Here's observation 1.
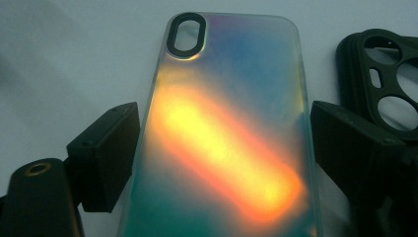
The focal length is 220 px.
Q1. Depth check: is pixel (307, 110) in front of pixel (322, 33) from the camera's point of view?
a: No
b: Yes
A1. b

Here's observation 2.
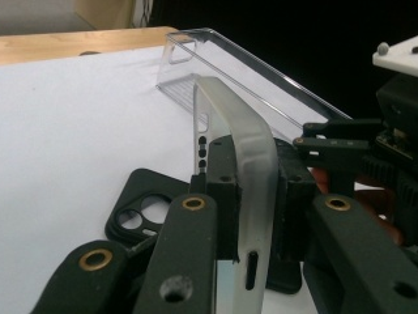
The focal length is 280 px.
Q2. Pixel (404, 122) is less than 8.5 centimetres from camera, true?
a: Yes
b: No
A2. b

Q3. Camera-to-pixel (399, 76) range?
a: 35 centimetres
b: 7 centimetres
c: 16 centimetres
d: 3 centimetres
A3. c

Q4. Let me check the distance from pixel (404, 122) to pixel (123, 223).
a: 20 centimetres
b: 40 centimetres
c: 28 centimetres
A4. a

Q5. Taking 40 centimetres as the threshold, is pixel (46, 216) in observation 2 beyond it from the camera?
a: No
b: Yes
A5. a

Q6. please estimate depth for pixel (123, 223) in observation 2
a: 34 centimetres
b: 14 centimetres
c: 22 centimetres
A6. c

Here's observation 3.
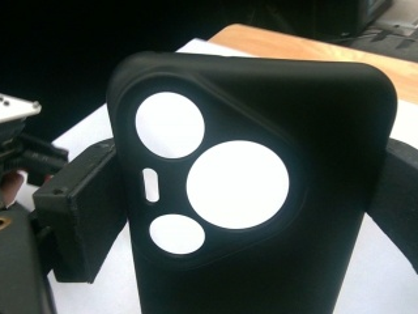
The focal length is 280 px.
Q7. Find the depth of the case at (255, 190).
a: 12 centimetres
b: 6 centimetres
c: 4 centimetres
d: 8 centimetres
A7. d

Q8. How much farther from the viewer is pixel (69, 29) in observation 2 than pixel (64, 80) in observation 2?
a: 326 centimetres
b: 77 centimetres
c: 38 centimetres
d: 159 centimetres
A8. d

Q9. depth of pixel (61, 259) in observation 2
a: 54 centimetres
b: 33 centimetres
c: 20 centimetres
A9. c

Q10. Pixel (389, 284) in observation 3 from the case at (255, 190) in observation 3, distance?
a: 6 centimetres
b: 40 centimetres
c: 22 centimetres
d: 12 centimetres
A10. c

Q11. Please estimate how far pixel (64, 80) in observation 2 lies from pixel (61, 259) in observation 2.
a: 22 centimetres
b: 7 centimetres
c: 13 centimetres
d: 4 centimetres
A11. a

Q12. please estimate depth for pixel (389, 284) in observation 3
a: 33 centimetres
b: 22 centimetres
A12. b

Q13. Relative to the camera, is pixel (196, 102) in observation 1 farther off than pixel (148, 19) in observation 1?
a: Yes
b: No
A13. b

